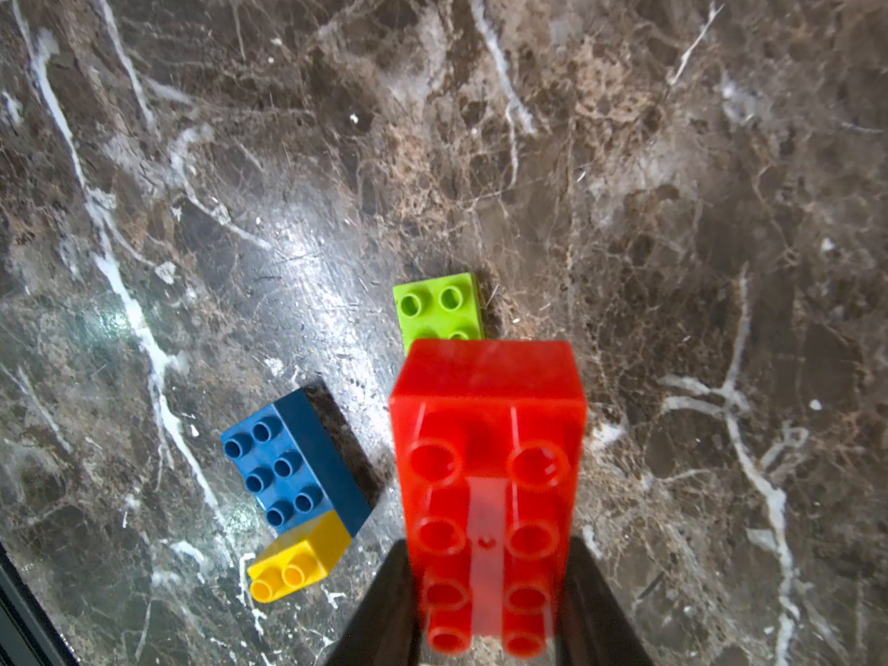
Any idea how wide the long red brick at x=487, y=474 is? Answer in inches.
1.2 in
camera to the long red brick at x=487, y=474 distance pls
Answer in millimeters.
68 mm
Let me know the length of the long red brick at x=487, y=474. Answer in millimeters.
64 mm
